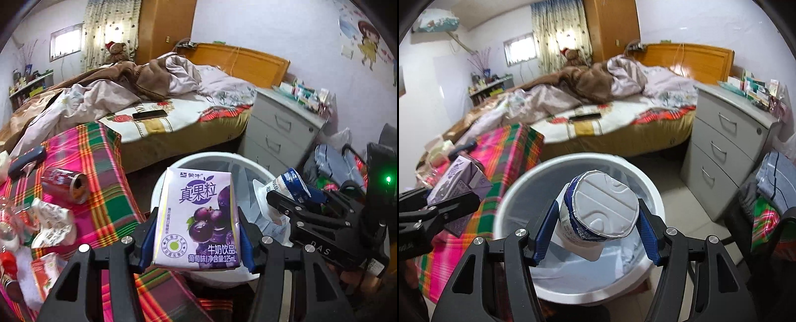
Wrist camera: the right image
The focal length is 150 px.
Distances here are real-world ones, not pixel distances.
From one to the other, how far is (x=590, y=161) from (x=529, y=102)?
25.60 inches

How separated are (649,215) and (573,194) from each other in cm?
5.0

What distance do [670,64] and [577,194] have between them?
4.798ft

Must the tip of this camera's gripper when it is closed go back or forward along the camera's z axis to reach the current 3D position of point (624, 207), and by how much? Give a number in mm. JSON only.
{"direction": "back", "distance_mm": 34}

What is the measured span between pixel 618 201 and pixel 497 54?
3.079 meters

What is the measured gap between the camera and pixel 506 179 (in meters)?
0.276

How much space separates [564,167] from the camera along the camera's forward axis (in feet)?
0.920

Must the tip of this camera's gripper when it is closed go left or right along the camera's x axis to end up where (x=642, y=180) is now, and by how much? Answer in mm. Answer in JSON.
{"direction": "right", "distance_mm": 71}

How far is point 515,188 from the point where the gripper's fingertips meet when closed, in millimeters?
169

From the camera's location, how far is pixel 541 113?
30.37 inches

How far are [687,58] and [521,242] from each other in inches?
53.34

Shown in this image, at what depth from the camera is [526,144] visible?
428 millimetres

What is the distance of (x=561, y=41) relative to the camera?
1899 millimetres

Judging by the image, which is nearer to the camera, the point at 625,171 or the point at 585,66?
the point at 625,171

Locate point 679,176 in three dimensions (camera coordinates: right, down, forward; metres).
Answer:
(0.544, 0.076, 0.857)

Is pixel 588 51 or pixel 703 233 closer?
pixel 703 233

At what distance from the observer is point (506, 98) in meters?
0.694

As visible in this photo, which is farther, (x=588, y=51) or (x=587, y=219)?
(x=588, y=51)

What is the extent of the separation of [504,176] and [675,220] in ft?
2.460

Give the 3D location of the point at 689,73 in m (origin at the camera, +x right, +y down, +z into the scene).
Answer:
(0.726, -0.689, 0.833)

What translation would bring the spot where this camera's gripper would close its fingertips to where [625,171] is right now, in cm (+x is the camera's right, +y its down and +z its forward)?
(5.1, -2.6, 11.6)

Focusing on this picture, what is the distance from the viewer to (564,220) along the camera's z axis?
0.325 feet

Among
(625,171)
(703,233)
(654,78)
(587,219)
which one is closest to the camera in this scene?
(587,219)

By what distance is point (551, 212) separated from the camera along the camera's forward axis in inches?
3.78

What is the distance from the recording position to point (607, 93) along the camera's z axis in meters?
0.846

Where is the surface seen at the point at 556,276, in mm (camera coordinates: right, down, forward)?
(-57, 177, 189)

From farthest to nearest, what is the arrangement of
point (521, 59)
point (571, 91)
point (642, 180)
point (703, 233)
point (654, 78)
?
point (521, 59) → point (654, 78) → point (571, 91) → point (703, 233) → point (642, 180)
